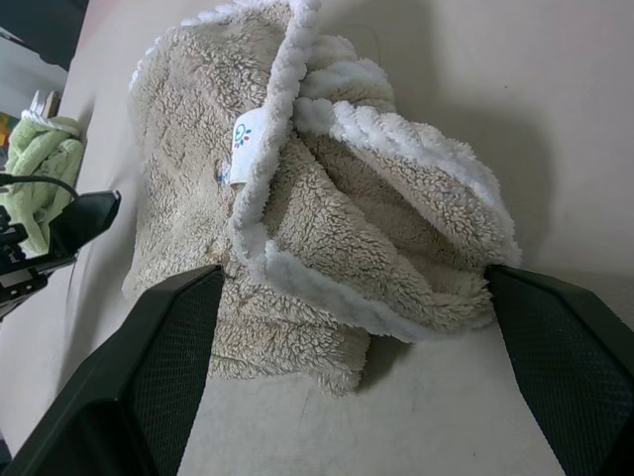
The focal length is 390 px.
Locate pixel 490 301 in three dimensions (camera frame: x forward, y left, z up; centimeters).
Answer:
(9.1, -4.2, -1.5)

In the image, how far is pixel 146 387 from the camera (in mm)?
61

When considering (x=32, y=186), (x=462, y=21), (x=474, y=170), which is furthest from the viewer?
(x=32, y=186)

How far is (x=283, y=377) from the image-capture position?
14.4cm

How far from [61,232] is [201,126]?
0.178 meters

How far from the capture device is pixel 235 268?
0.124 meters

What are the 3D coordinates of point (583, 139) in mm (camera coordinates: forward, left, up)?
(96, -68, 25)

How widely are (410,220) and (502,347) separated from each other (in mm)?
39

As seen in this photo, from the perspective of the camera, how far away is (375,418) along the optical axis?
115 millimetres

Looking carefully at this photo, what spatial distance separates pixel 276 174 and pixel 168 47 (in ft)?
0.289

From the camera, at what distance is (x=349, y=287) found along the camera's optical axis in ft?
0.311

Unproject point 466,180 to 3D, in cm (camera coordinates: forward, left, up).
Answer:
(8.7, -3.4, 1.3)

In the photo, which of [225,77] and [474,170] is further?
[225,77]

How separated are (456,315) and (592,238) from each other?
0.122 feet

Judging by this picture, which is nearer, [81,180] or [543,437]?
[543,437]

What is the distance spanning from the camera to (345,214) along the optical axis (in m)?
0.098

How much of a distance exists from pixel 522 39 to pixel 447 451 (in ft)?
0.383

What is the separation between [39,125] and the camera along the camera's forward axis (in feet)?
1.372

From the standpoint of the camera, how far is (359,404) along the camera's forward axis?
4.73 inches

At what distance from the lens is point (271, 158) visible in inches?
4.08

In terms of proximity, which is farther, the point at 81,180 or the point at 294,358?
the point at 81,180

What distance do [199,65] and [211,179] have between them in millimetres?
40

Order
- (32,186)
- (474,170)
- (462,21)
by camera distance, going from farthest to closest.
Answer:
(32,186) > (462,21) > (474,170)
